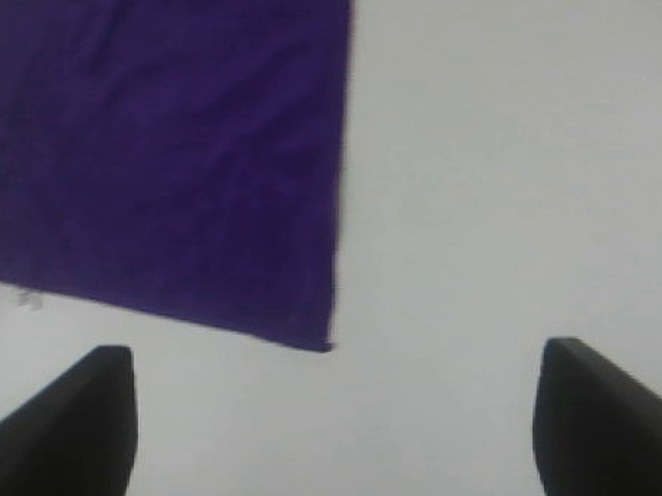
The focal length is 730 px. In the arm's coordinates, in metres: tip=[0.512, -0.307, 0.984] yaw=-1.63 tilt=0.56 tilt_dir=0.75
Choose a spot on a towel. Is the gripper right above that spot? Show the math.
Towel: at (159, 101)
Where the gripper would land: (530, 279)
Error right in the picture ≈ -0.212 m
Error up in the picture ≈ 0.095 m
Picture right, in the arm's axes = (cos(yaw), sin(yaw)) = (cos(-1.63), sin(-1.63)) = (-0.059, -0.998)
Picture up, in the arm's axes = (-sin(yaw), cos(yaw)) = (0.998, -0.059)
Move = error right × picture right + error up × picture up = -0.212 × (-0.059, -0.998) + 0.095 × (0.998, -0.059) = (0.107, 0.206) m
Target = tip + move = (0.512, -0.307) + (0.107, 0.206) = (0.619, -0.101) m
Length of the move = √(0.107² + 0.206²) = 0.232 m
Lined up (within 0.02 m)? 0.232 ≥ 0.02, so no
